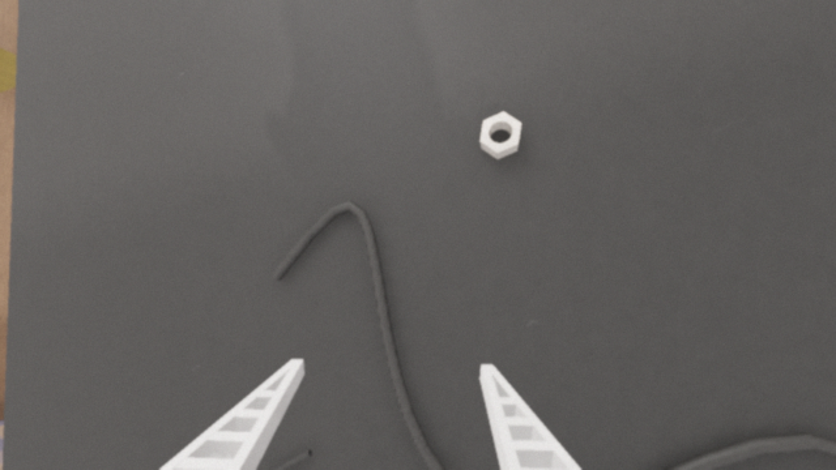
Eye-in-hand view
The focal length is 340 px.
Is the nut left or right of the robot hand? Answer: From what I can see, right.
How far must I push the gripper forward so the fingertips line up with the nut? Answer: 82 millimeters forward.
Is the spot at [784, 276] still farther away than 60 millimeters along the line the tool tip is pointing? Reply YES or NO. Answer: NO
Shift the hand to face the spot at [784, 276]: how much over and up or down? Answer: Roughly 170 millimeters to the right and 25 millimeters up.
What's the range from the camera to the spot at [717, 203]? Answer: Roughly 157 millimeters from the viewpoint.
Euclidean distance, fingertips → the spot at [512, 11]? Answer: My estimate: 200 millimeters.
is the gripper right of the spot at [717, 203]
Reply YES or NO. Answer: NO
